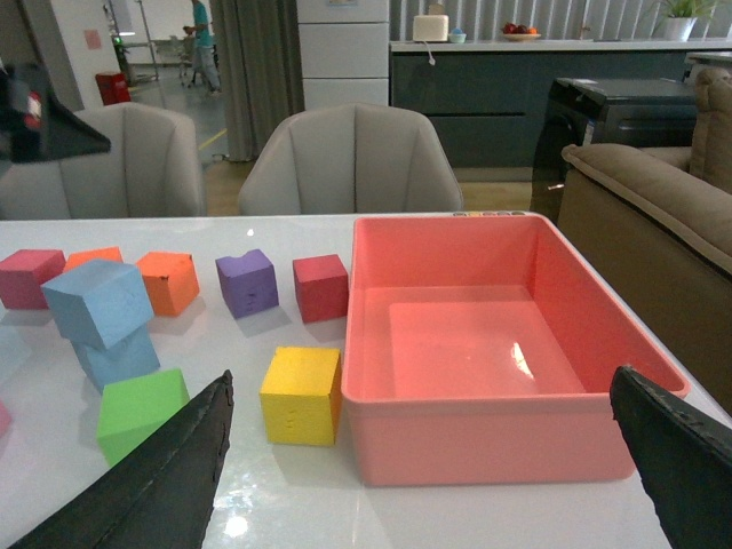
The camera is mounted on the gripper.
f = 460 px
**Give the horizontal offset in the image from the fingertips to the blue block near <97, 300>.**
24.9 cm to the left, approximately.

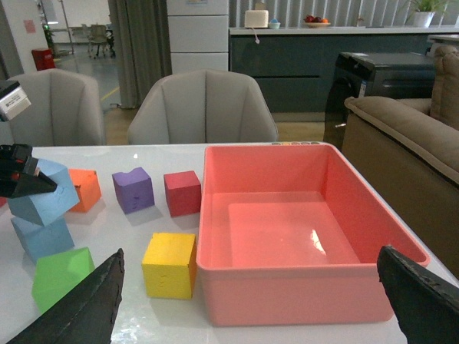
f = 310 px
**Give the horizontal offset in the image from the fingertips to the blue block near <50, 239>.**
25.5 cm to the left, approximately.

